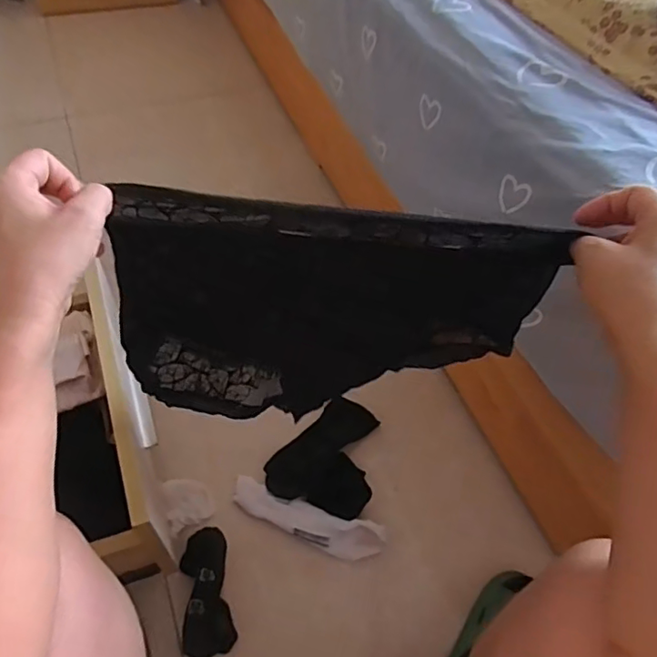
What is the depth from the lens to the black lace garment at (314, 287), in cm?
46.1
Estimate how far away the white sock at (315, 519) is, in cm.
74.5
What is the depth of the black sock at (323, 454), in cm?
80.0
